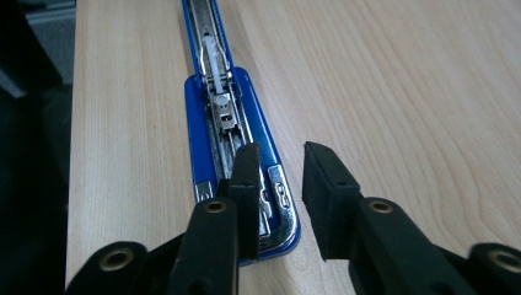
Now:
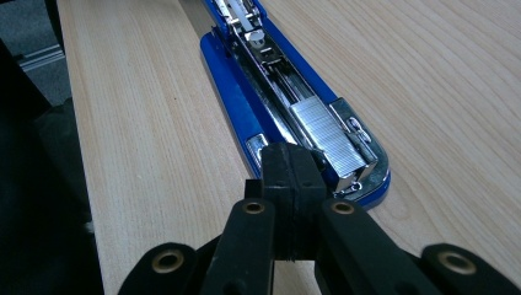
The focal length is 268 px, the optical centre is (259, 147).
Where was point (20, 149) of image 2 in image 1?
[23, 133]
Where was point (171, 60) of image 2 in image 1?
[160, 90]
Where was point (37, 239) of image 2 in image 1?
[24, 216]
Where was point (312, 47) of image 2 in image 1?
[279, 104]
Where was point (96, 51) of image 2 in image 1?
[100, 66]
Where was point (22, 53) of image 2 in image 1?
[45, 2]
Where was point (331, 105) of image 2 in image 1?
[268, 168]
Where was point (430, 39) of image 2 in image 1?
[378, 119]
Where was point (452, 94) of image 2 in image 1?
[378, 173]
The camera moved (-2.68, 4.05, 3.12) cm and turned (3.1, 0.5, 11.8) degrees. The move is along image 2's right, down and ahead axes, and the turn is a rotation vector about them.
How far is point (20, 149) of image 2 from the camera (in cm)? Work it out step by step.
Same point in image 1: (23, 133)
Lens distortion: small
With the camera's turn undone = (23, 133) rotated by (-3.1, -0.5, -11.8) degrees = (22, 197)
Disparity in y = 197 − 149 = 48 px
Pixels from centre = 197 − 147 = 50 px
Depth = (focal length × move down − pixels from centre × move ahead) ÷ disparity = (268 × 4.05 − 50 × 3.12) ÷ 48 = (1085.4 − 156) ÷ 48 = 929.4 ÷ 48 = 19.4 cm
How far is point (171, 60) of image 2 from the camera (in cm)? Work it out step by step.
Same point in image 1: (160, 90)
Lens distortion: small
With the camera's turn undone = (160, 90) rotated by (-3.1, -0.5, -11.8) degrees = (150, 126)
Disparity in y = 126 − 60 = 66 px
Pixels from centre = 126 − 147 = -21 px
Depth = (focal length × move down − pixels from centre × move ahead) ÷ disparity = (268 × 4.05 − (-21) × 3.12) ÷ 66 = (1085.4 − (-65.52)) ÷ 66 = 1150.92 ÷ 66 = 17.4 cm
